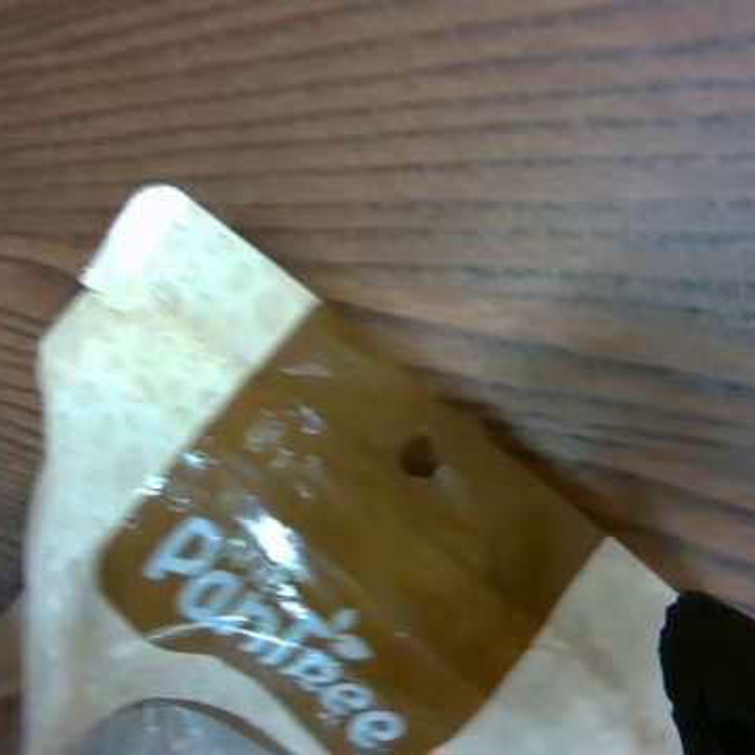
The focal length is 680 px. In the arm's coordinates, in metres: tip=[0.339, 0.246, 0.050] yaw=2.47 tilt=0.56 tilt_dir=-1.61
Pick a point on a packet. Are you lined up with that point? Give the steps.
Packet: at (324, 586)
Spot straight below the gripper: (382, 580)
Gap right in the picture ≈ -0.010 m
Gap up in the picture ≈ -0.002 m
Picture right, in the arm's axes = (cos(yaw), sin(yaw)) = (cos(2.47), sin(2.47)) = (-0.783, 0.622)
Picture up, in the arm's axes = (-sin(yaw), cos(yaw)) = (-0.622, -0.783)
Move = gap right × picture right + gap up × picture up = -0.010 × (-0.783, 0.622) + (-0.002) × (-0.622, -0.783) = (0.009, -0.005) m
Target = tip + move = (0.339, 0.246) + (0.009, -0.005) = (0.348, 0.241) m
Distance to move = √(0.009² + (-0.005)²) = 0.010 m
Lined up (within 0.02 m)? 0.010 < 0.02, so yes
